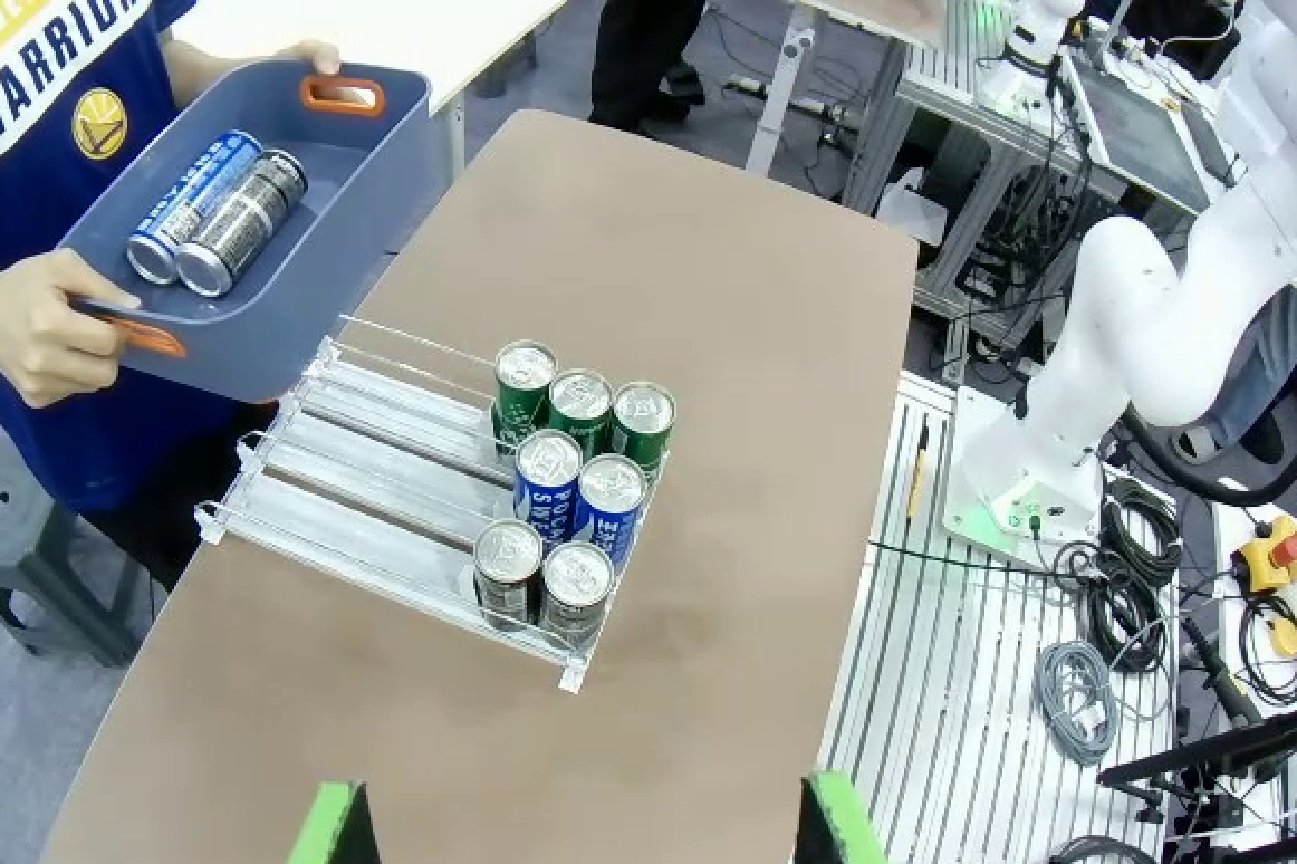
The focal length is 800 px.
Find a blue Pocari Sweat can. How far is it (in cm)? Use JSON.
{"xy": [612, 481], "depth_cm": 60.3}
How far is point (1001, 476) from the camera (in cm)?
91.5
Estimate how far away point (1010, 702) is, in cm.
85.5
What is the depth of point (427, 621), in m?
0.690
